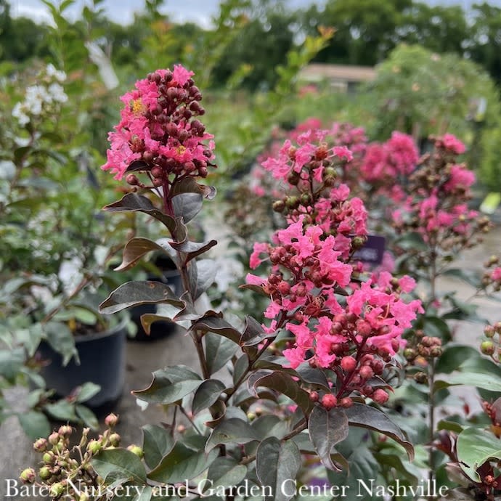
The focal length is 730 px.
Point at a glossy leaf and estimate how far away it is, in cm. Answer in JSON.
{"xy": [139, 296], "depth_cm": 55.0}
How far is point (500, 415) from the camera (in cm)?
59.3
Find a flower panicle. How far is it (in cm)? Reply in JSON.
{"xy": [161, 131], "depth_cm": 54.8}
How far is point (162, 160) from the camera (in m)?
0.541
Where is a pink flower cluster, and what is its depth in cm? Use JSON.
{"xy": [327, 276], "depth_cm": 52.4}
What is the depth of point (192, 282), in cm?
59.7
